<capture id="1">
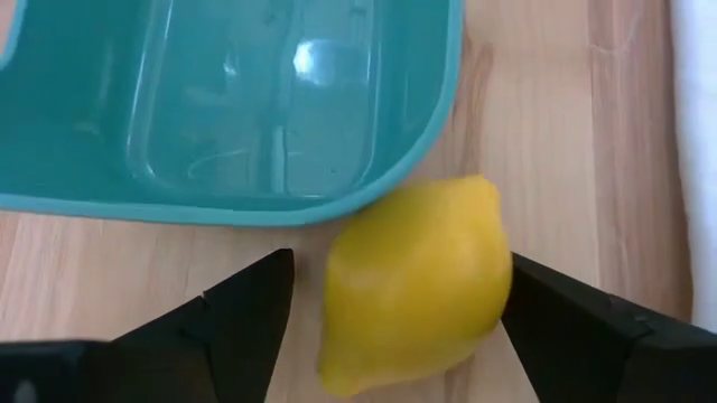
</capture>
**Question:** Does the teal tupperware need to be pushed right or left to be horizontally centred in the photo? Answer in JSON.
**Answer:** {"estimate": "right"}

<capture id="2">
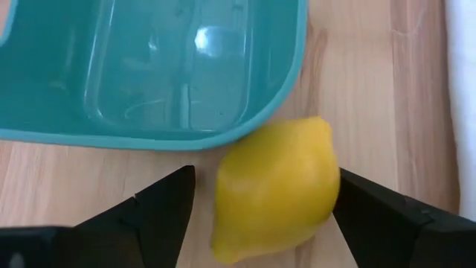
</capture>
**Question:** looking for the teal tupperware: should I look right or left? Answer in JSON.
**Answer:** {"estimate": "left"}

